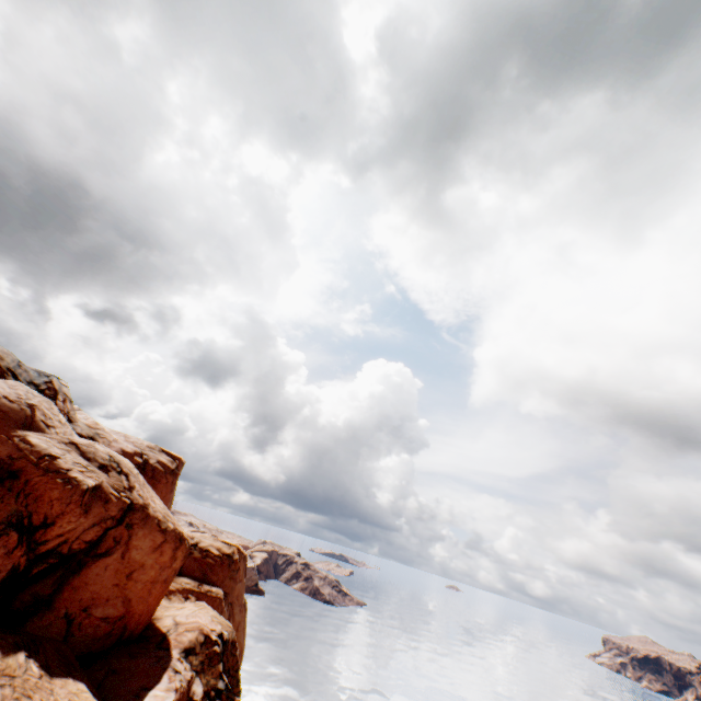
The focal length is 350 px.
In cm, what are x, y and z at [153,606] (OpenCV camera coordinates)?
(-1607, 2091, 2866)

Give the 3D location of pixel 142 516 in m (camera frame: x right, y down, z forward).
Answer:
(-16.71, 13.36, 28.22)

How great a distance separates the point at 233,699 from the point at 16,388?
28.7 meters

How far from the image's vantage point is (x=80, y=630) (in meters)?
24.0

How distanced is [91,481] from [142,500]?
5.47 meters

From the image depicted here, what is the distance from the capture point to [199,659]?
2681 centimetres

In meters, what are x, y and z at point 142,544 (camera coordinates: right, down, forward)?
(-16.49, 15.44, 27.84)

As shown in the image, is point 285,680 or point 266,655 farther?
point 266,655

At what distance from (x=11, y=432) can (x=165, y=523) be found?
13.4m

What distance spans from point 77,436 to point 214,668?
836 inches

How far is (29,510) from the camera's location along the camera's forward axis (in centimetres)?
2139

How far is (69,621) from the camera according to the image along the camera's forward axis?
23547 mm

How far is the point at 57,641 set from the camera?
2017 cm

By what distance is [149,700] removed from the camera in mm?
21344

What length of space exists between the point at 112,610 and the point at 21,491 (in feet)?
37.4

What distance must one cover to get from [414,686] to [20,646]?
87246mm

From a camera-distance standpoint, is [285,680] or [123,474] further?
[285,680]

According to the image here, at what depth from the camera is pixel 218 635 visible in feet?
97.0

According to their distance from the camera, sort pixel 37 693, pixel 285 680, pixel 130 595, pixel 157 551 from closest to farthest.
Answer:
pixel 37 693, pixel 130 595, pixel 157 551, pixel 285 680

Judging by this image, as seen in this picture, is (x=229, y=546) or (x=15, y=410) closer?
(x=15, y=410)

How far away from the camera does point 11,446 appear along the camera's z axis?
2247cm

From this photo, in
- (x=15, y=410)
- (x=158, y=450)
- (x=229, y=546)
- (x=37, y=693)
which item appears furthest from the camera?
(x=229, y=546)

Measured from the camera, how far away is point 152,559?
2845 centimetres
